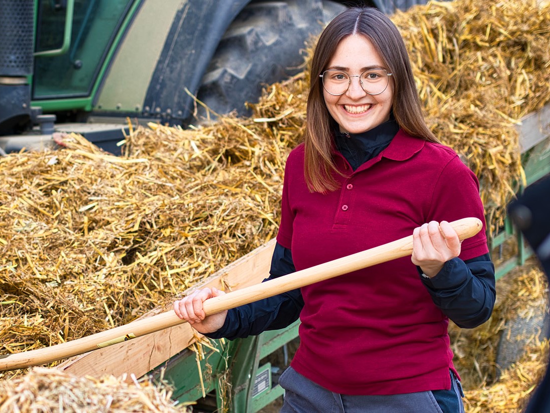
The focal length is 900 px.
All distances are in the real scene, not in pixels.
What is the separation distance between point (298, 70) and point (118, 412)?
4667 millimetres

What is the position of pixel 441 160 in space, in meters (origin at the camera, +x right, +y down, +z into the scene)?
(0.39, -0.11, 2.17)

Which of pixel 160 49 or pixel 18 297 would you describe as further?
pixel 160 49

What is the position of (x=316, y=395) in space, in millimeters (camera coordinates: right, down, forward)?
(99, 457, 2215)

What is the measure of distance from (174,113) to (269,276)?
10.2ft

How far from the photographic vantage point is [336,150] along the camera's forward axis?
2299 mm

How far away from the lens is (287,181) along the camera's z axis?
7.81ft

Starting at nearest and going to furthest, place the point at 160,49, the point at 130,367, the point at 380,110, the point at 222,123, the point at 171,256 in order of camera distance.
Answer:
the point at 380,110
the point at 130,367
the point at 171,256
the point at 222,123
the point at 160,49

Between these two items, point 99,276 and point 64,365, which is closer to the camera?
point 64,365

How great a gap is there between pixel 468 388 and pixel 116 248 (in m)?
2.59

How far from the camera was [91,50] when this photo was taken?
5.36m

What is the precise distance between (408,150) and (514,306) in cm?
328

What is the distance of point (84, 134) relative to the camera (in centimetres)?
509

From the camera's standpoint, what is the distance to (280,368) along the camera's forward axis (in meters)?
4.34

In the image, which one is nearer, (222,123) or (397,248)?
(397,248)

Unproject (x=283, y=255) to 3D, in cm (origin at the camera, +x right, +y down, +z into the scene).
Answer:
(2, 13, 237)

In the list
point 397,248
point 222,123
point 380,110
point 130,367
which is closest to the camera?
point 397,248

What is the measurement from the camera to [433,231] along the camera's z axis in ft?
6.23

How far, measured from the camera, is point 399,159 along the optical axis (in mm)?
2174

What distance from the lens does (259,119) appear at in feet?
14.1

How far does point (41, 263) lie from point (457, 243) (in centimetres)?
173

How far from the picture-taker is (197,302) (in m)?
2.15

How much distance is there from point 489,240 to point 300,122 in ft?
3.38
